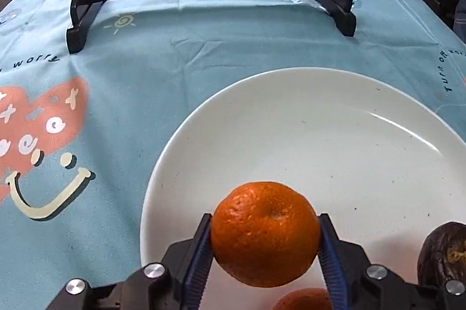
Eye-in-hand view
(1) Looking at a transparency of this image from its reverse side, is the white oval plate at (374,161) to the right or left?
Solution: Left.
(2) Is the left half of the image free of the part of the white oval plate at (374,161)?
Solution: Yes.
